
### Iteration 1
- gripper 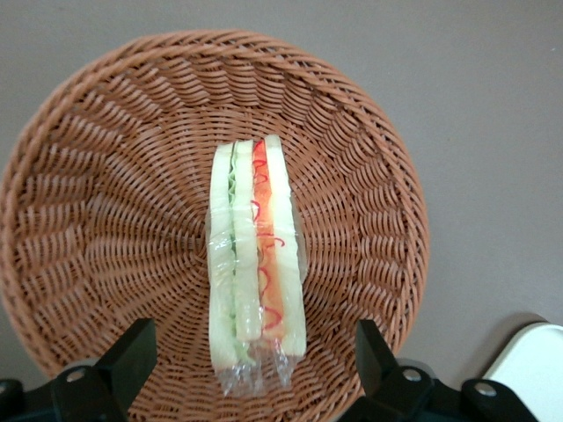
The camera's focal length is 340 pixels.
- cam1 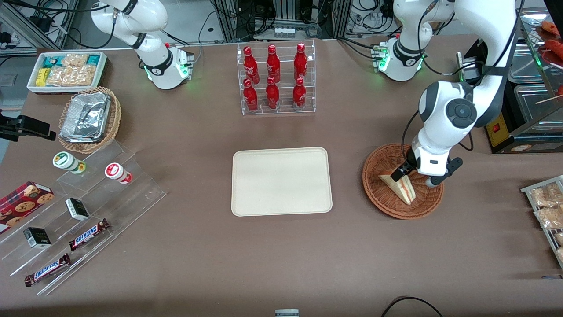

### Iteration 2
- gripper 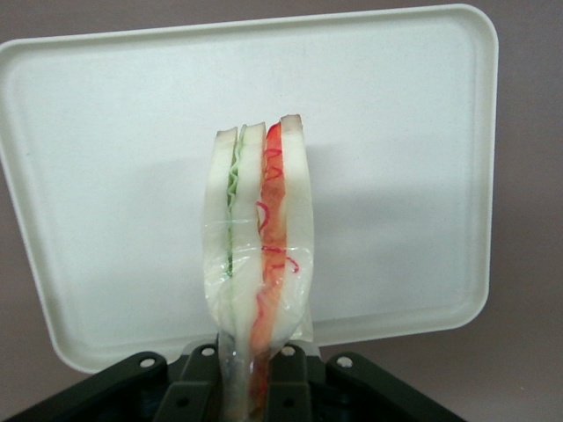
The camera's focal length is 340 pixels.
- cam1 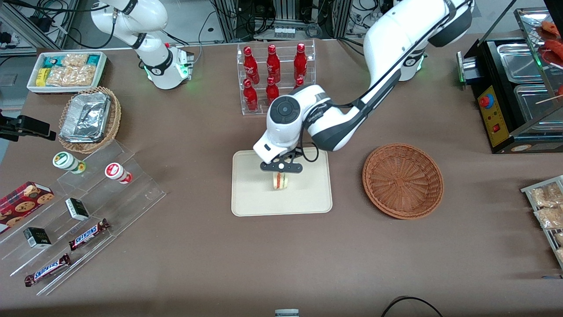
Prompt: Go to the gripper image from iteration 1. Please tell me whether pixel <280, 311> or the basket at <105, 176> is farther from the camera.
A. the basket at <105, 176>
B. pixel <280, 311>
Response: A

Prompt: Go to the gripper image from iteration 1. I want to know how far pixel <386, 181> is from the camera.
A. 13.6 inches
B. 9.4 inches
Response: B

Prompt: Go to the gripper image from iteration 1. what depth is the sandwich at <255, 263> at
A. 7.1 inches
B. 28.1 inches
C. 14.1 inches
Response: A

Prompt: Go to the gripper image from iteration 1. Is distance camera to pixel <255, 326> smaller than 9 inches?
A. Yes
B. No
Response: A

